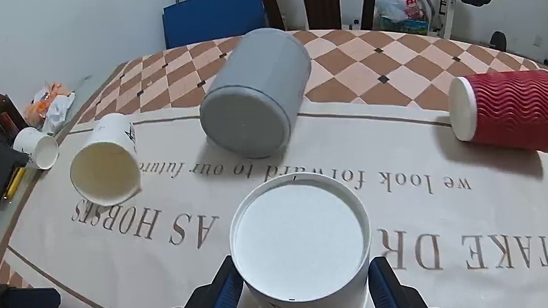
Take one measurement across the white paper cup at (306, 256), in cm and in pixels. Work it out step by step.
True size ~ 4.9 cm
Opposite edges: (248, 287), (369, 224)
Apparent size = sqrt((369 - 248)**2 + (287 - 224)**2) = 136 px
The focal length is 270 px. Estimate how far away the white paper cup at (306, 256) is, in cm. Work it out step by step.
Depth = focal length * true size / apparent size = 270 * 4.9 / 136 = 9.7 cm
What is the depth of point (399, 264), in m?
0.177
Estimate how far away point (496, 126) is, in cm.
19.0
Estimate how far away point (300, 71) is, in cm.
23.3
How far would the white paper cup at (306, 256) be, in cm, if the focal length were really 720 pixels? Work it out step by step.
Depth = focal length * true size / apparent size = 720 * 4.9 / 136 = 25.9 cm
